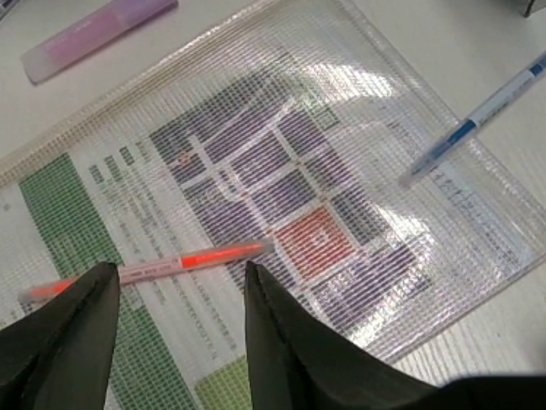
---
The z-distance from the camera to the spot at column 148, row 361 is 31 cm.
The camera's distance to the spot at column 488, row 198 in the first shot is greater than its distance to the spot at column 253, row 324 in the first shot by 21 cm.
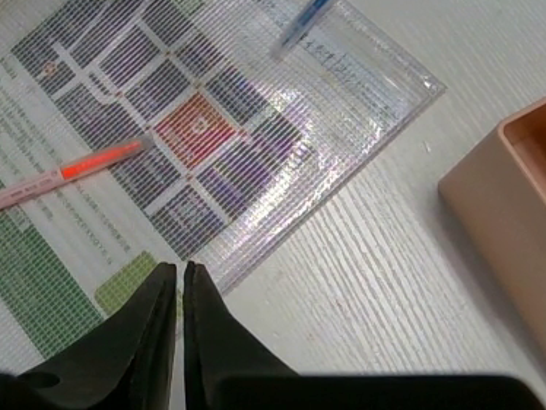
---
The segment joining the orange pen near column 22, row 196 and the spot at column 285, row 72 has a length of 16 cm.
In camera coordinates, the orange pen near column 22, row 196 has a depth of 30 cm.
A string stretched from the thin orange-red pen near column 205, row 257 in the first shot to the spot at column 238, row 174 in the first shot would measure 6 cm.
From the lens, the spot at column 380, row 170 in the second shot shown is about 31 cm away.
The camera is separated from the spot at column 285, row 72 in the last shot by 32 cm.
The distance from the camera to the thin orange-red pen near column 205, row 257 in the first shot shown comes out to 33 cm.
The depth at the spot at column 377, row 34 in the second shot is 33 cm.
